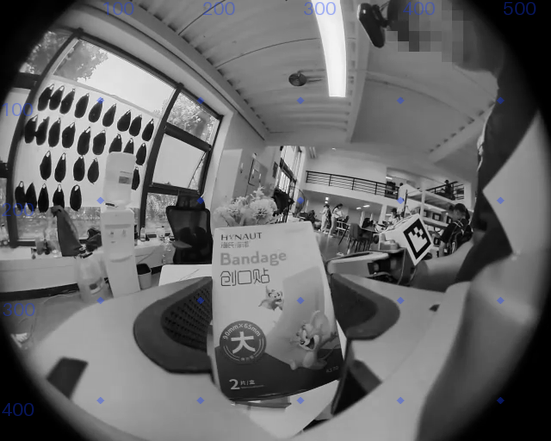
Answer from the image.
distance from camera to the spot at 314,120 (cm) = 214
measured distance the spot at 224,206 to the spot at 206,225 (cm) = 126
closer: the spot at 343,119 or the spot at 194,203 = spot at 194,203
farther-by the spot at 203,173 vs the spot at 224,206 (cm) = 170
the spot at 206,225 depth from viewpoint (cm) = 139
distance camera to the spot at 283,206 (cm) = 418
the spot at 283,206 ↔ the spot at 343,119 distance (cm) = 288
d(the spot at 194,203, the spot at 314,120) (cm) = 256
